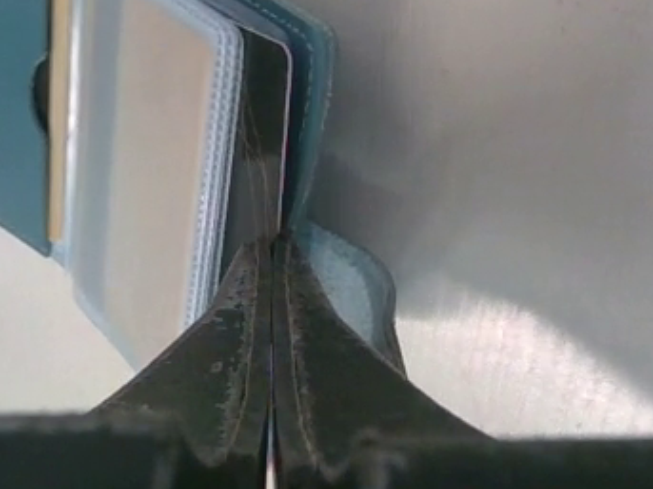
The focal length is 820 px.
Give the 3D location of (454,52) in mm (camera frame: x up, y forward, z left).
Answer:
(32, 136, -21)

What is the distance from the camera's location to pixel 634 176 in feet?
0.41

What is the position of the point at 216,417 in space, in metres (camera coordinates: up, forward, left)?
(-0.016, 0.076, 0.010)

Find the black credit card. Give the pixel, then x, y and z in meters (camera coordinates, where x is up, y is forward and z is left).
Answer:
(275,137), at (0.019, 0.142, 0.009)

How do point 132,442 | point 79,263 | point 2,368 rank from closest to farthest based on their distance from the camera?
1. point 132,442
2. point 79,263
3. point 2,368

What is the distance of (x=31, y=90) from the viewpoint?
0.21m

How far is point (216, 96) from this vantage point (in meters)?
0.15

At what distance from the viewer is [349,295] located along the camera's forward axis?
155 millimetres

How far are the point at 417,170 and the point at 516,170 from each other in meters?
0.02

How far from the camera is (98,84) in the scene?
18.5 centimetres

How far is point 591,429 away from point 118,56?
11.9cm

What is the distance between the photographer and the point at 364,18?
0.476 feet

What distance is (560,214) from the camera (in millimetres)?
134

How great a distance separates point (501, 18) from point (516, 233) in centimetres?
3.6

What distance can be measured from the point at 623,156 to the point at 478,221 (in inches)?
1.11

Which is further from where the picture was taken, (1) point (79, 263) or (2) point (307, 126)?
(1) point (79, 263)

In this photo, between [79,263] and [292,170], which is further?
[79,263]

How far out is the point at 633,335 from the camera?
13.3 centimetres
